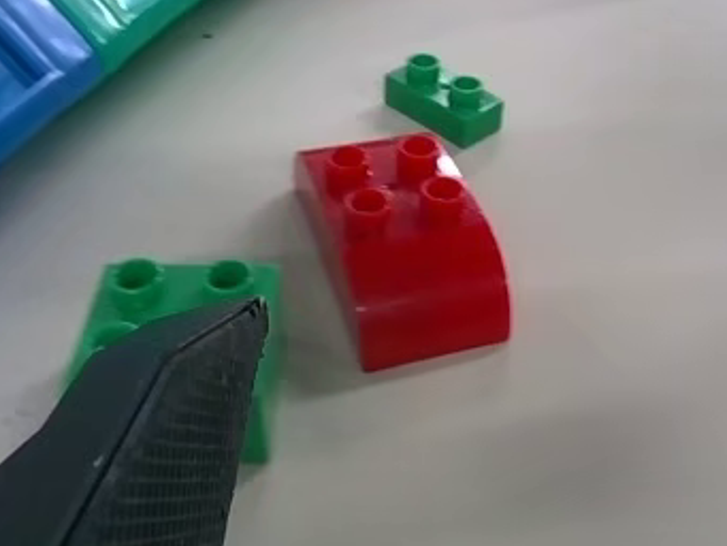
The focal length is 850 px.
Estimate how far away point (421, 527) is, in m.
0.137
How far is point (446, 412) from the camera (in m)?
0.156
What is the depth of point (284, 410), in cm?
15.4
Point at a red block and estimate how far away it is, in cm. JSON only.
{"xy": [404, 235], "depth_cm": 16.5}
